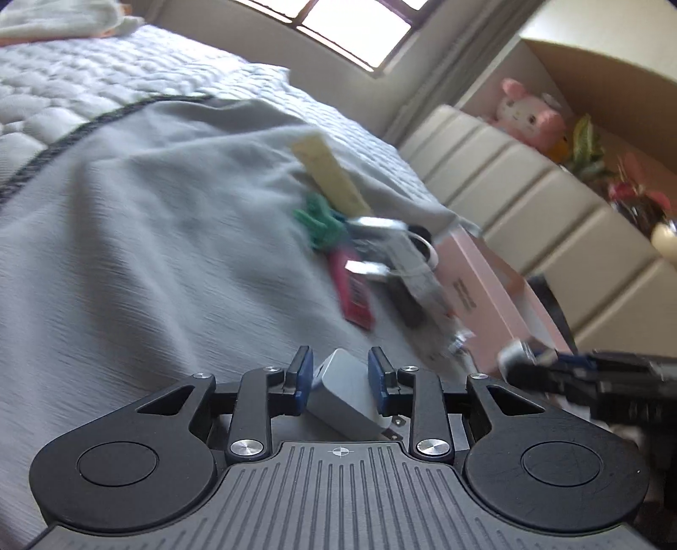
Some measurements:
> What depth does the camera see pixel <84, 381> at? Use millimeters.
Approximately 85 mm.
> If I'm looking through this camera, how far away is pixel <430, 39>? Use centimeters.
Approximately 163.4 cm.
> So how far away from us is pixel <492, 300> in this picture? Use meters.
Approximately 0.315 m.
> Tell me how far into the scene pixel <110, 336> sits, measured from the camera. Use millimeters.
Approximately 102 mm.
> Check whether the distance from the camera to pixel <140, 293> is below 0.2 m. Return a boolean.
True
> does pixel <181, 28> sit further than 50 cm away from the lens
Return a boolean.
True
